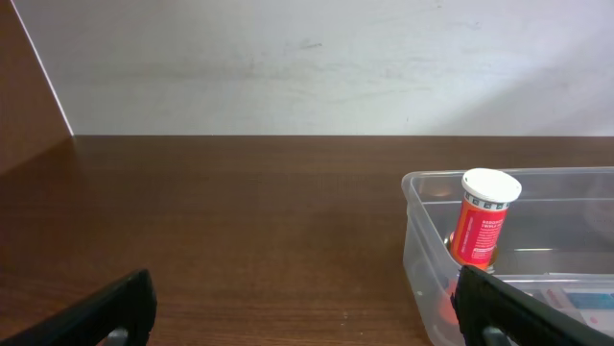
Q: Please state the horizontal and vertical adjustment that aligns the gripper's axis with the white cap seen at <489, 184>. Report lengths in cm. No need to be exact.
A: The gripper should go 12 cm right and 2 cm down.
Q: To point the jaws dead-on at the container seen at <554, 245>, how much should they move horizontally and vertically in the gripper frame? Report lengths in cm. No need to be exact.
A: Aligning the claw with the container seen at <554, 245> in the end effector's frame takes 27 cm right and 14 cm down.
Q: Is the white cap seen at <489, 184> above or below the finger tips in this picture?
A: The white cap seen at <489, 184> appears above the finger tips in the picture.
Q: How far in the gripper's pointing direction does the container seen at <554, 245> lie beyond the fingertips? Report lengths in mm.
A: 196 mm in the pointing direction.
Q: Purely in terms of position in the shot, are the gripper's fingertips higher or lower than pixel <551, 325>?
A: In the shot, the gripper's fingertips appear higher than pixel <551, 325>.
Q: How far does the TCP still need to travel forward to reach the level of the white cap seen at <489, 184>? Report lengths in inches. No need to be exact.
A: About 4 in, forward only.
